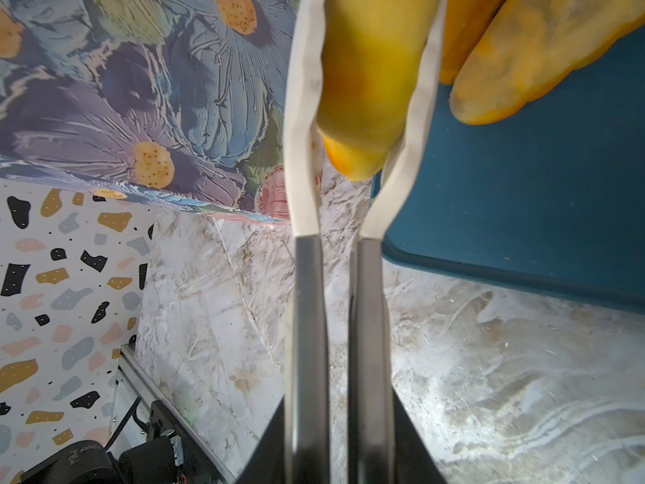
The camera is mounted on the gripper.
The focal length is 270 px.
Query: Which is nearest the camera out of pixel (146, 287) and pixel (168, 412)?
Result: Pixel (168, 412)
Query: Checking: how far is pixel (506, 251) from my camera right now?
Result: Approximately 0.167m
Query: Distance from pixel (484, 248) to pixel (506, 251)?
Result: Approximately 0.013m
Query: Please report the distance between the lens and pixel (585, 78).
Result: Approximately 0.148m
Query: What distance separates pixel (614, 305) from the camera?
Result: Approximately 0.127m
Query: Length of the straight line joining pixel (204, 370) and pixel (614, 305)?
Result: Approximately 0.434m
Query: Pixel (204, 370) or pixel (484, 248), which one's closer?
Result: Pixel (484, 248)
